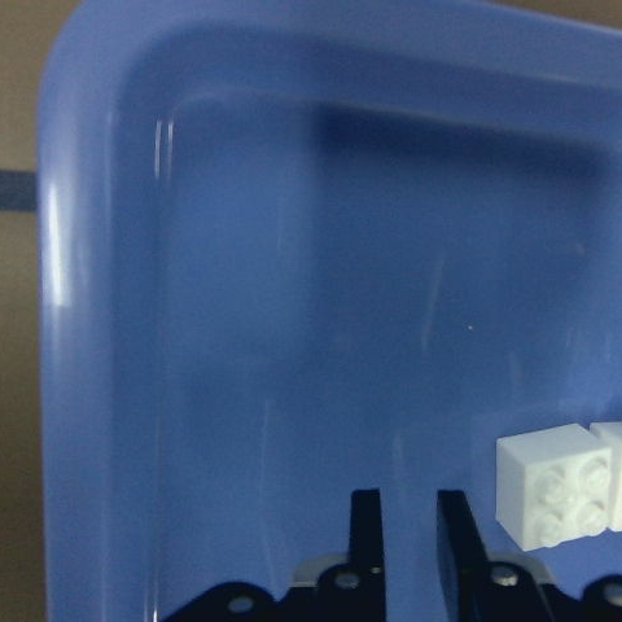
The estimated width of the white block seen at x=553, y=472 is 36 mm.
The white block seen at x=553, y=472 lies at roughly 190 mm from the camera.
